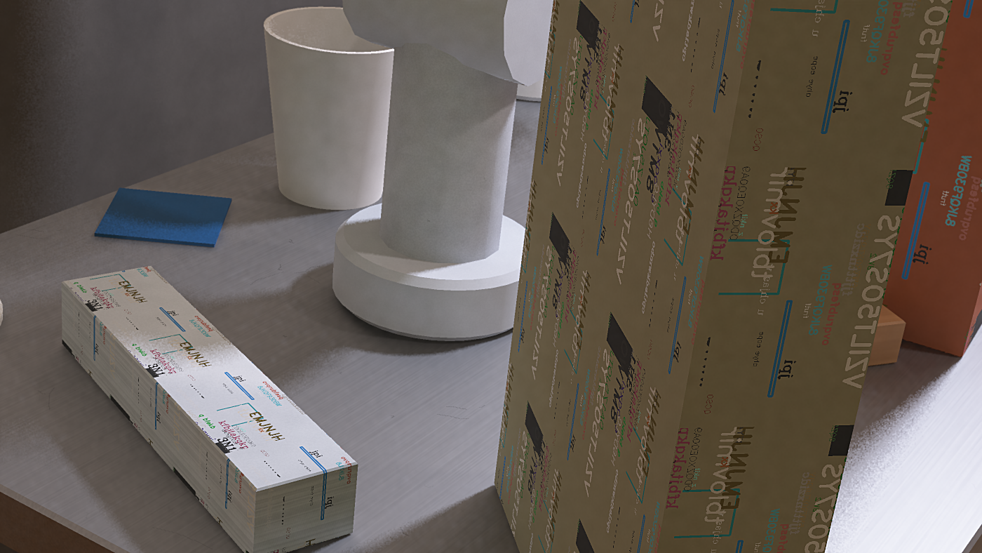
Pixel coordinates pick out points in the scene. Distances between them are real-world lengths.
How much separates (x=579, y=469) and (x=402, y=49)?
0.961ft

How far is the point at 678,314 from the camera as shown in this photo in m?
0.475

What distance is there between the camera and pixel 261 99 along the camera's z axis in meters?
1.578

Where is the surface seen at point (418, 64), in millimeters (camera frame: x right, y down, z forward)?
(-36, -104, 788)

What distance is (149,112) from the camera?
4.742 ft

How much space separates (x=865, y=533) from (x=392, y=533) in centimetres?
20.9

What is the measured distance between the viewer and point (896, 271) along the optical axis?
2.851ft

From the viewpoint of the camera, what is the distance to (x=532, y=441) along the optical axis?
641 millimetres

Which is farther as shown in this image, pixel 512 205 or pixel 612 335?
pixel 512 205

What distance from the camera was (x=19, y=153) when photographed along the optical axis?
1326 mm

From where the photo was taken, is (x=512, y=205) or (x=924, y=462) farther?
(x=512, y=205)

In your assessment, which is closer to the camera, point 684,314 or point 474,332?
point 684,314

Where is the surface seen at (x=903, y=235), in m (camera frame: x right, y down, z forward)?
(0.222, -0.022, 0.860)

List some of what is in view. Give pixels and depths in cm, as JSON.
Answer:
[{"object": "tile", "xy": [164, 217], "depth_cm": 92.1}, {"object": "cup", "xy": [327, 108], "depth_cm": 92.5}]

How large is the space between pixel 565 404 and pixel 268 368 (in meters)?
0.230

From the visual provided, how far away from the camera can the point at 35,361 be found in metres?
0.763

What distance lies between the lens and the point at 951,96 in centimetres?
82.3

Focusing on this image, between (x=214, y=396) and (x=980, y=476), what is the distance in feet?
1.180
